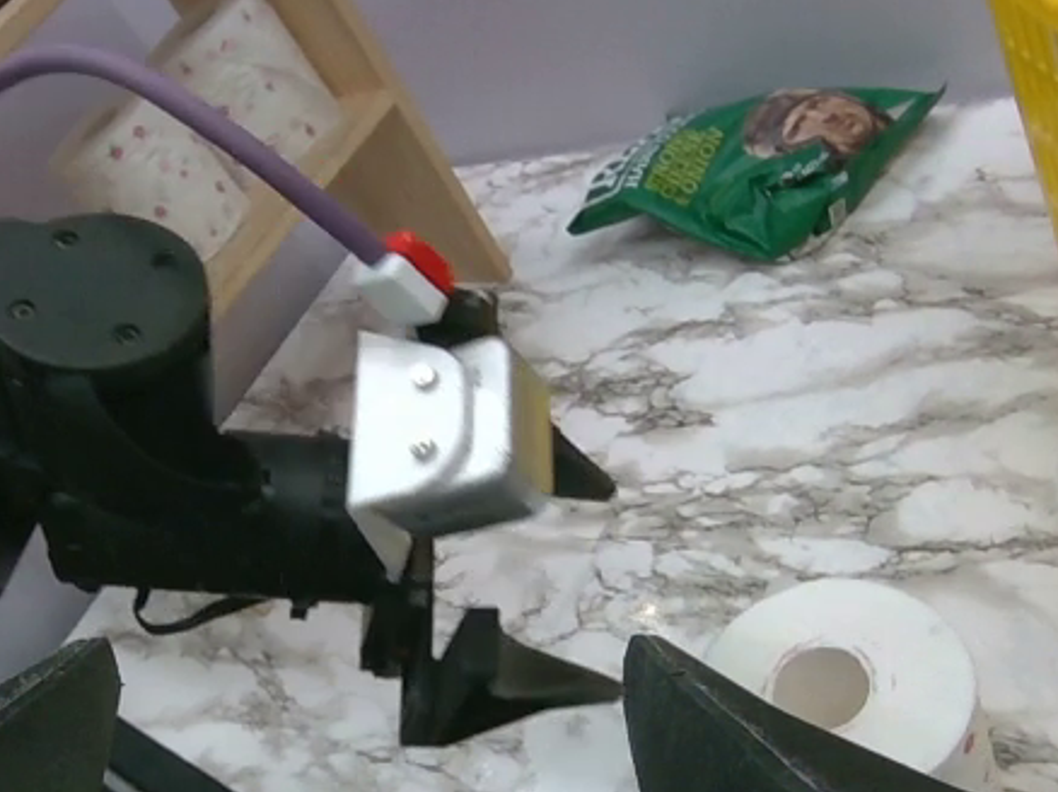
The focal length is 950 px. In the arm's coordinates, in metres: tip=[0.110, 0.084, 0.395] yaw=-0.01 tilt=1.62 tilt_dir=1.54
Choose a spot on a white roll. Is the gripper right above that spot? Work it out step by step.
White roll: at (856, 657)
Where the gripper would land: below the picture
Offset right in the picture ≈ 0.065 m
Offset up in the picture ≈ 0.142 m
Picture right, in the arm's axes = (cos(yaw), sin(yaw)) = (cos(-0.01), sin(-0.01)) = (1.000, -0.010)
Picture up, in the arm's axes = (-sin(yaw), cos(yaw)) = (0.010, 1.000)
Move = offset right × picture right + offset up × picture up = 0.065 × (1.000, -0.010) + 0.142 × (0.010, 1.000) = (0.066, 0.141) m
Goal = tip + move = (0.110, 0.084) + (0.066, 0.141) = (0.176, 0.225) m
Distance to move = √(0.066² + 0.141²) = 0.156 m
Lined up (within 0.02 m)? 0.156 ≥ 0.02, so no
